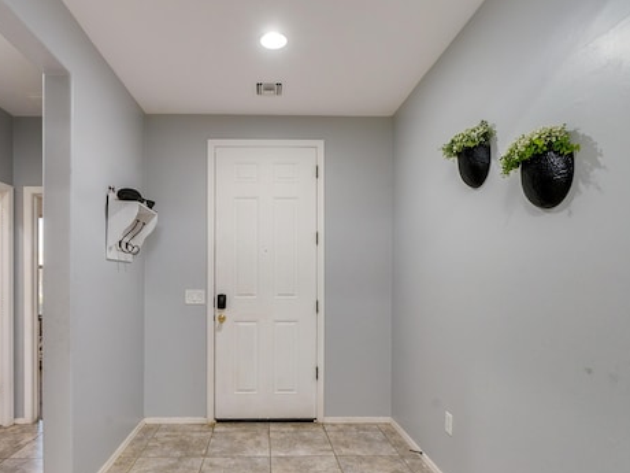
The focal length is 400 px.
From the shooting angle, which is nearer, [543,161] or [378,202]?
[543,161]

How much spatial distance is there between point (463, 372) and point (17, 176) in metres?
3.68

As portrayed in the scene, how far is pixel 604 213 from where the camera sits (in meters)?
1.38

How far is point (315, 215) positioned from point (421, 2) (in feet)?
5.87

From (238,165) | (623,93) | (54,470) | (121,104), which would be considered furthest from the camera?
(238,165)

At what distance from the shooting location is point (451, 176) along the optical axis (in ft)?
8.12

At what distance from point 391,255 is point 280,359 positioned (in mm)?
1307

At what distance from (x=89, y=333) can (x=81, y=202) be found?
0.75 meters

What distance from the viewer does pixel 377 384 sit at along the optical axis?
3476 mm

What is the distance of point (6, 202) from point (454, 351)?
355cm

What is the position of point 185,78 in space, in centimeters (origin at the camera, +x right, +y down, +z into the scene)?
(-91, -110, 273)

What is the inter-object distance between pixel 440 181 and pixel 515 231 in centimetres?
86

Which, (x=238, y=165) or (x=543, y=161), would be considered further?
(x=238, y=165)

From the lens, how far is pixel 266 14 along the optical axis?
2101 mm

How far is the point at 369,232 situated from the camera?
11.6 ft

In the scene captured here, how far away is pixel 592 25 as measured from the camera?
57.3 inches

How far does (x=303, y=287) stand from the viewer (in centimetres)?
344

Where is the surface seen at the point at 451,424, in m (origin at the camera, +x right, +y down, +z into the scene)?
(0.76, 1.08, 2.37)

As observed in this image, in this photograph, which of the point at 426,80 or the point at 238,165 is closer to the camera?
the point at 426,80

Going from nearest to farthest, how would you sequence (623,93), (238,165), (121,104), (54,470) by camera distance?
(623,93), (54,470), (121,104), (238,165)

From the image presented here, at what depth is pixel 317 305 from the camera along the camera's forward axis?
3447mm

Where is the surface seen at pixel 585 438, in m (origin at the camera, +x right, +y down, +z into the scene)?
(0.89, 0.67, 1.43)

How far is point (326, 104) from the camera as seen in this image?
329cm
